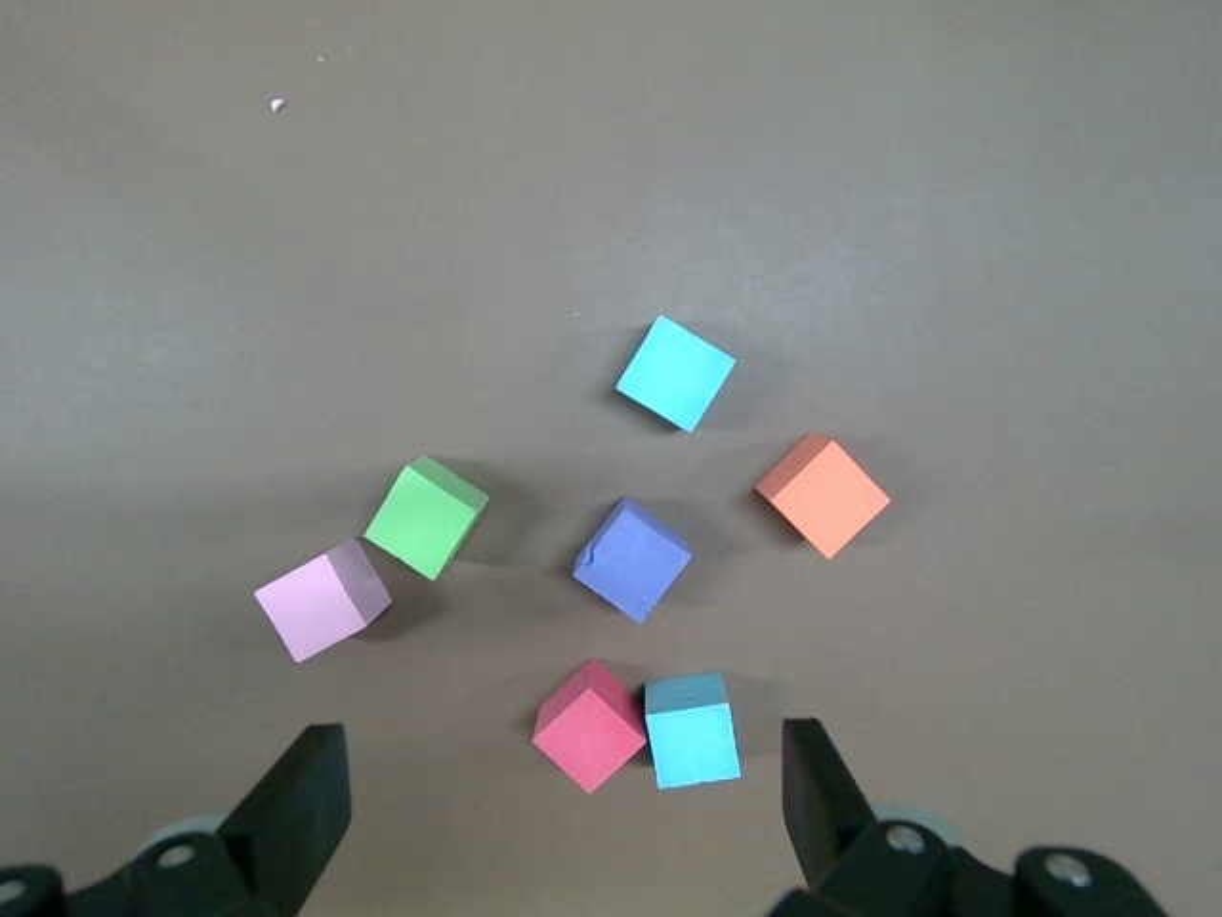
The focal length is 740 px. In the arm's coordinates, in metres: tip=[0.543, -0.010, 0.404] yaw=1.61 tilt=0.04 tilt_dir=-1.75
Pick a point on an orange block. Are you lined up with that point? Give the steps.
Orange block: at (821, 488)
Going straight down, the gripper lands at: (616, 481)
Error right in the image ≈ 0.143 m
Error up in the image ≈ 0.002 m
Image right, in the arm's axes = (cos(yaw), sin(yaw)) = (cos(1.61), sin(1.61)) = (-0.039, 0.999)
Image up, in the arm's axes = (-sin(yaw), cos(yaw)) = (-0.999, -0.039)
Move = error right · image right + error up · image up = 0.143 · (-0.039, 0.999) + 0.002 · (-0.999, -0.039) = (-0.008, 0.143) m
Target = tip + move = (0.543, -0.010) + (-0.008, 0.143) = (0.535, 0.133) m
Distance to move = √((-0.008)² + 0.143²) = 0.143 m
Lined up (within 0.02 m)? 0.143 ≥ 0.02, so no
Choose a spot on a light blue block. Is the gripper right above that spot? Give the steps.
Light blue block: at (676, 373)
Going straight down, the gripper lands at: (616, 481)
Error right in the image ≈ 0.044 m
Error up in the image ≈ 0.081 m
Image right, in the arm's axes = (cos(yaw), sin(yaw)) = (cos(1.61), sin(1.61)) = (-0.039, 0.999)
Image up, in the arm's axes = (-sin(yaw), cos(yaw)) = (-0.999, -0.039)
Move = error right · image right + error up · image up = 0.044 · (-0.039, 0.999) + 0.081 · (-0.999, -0.039) = (-0.083, 0.041) m
Target = tip + move = (0.543, -0.010) + (-0.083, 0.041) = (0.460, 0.031) m
Distance to move = √((-0.083)² + 0.041²) = 0.093 m
Lined up (within 0.02 m)? 0.093 ≥ 0.02, so no
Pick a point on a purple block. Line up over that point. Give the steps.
Purple block: at (634, 554)
Going straight down, the gripper lands at: (616, 481)
Error right in the image ≈ 0.014 m
Error up in the image ≈ -0.044 m
Image right, in the arm's axes = (cos(yaw), sin(yaw)) = (cos(1.61), sin(1.61)) = (-0.039, 0.999)
Image up, in the arm's axes = (-sin(yaw), cos(yaw)) = (-0.999, -0.039)
Move = error right · image right + error up · image up = 0.014 · (-0.039, 0.999) + (-0.044) · (-0.999, -0.039) = (0.043, 0.016) m
Target = tip + move = (0.543, -0.010) + (0.043, 0.016) = (0.586, 0.006) m
Distance to move = √(0.043² + 0.016²) = 0.046 m
Lined up before moving (within 0.02 m)? 0.046 ≥ 0.02, so no
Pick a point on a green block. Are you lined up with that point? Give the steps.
Green block: at (430, 511)
Going straight down, the gripper lands at: (616, 481)
Error right in the image ≈ -0.127 m
Error up in the image ≈ -0.011 m
Image right, in the arm's axes = (cos(yaw), sin(yaw)) = (cos(1.61), sin(1.61)) = (-0.039, 0.999)
Image up, in the arm's axes = (-sin(yaw), cos(yaw)) = (-0.999, -0.039)
Move = error right · image right + error up · image up = -0.127 · (-0.039, 0.999) + (-0.011) · (-0.999, -0.039) = (0.016, -0.126) m
Target = tip + move = (0.543, -0.010) + (0.016, -0.126) = (0.559, -0.136) m
Distance to move = √(0.016² + (-0.126)²) = 0.127 m
Lined up (within 0.02 m)? 0.127 ≥ 0.02, so no
